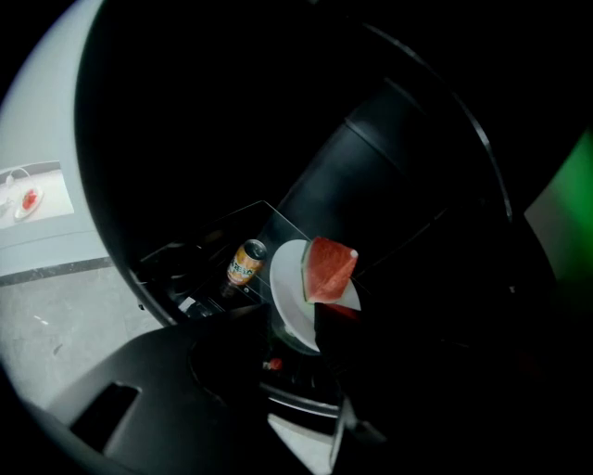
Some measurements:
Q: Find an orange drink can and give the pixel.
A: 246,263
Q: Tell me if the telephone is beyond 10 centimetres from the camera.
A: not visible
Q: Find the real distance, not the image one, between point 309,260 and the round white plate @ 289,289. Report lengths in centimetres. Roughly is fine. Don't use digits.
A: four centimetres
